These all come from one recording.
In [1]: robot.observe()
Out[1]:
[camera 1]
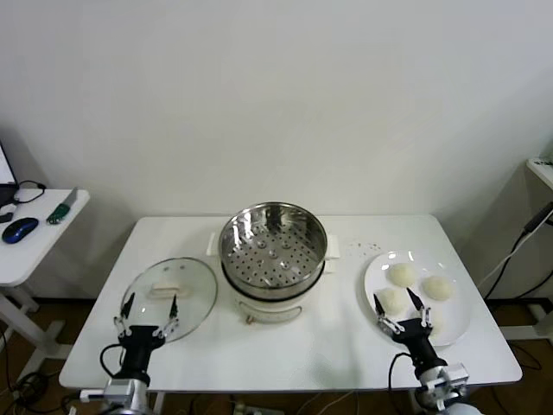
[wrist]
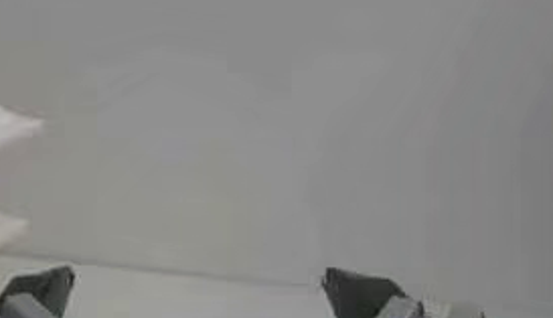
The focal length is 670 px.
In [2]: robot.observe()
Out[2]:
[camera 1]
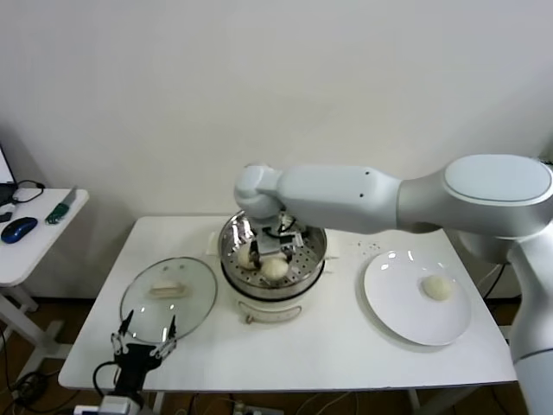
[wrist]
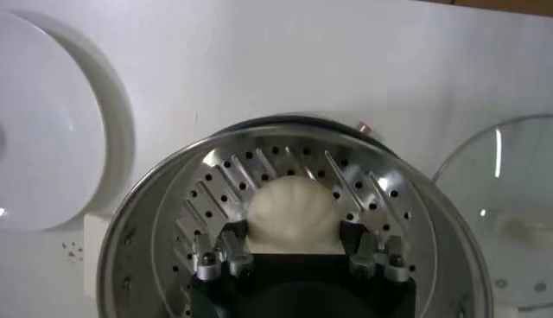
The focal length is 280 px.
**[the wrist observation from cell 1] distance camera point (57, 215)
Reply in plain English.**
About 0.674m from the camera.

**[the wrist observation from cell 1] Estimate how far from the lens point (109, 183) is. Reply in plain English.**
The depth is 0.667m.

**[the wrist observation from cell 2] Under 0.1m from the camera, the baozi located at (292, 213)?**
No.

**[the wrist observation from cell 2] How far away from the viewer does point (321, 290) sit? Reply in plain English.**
0.133m or so.

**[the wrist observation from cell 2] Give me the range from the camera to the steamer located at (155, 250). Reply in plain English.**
The depth is 0.278m.

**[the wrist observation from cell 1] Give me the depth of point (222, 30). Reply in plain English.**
About 0.637m from the camera.

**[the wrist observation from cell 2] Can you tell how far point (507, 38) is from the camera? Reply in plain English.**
Depth: 0.350m.

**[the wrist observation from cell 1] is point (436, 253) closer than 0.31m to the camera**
No.

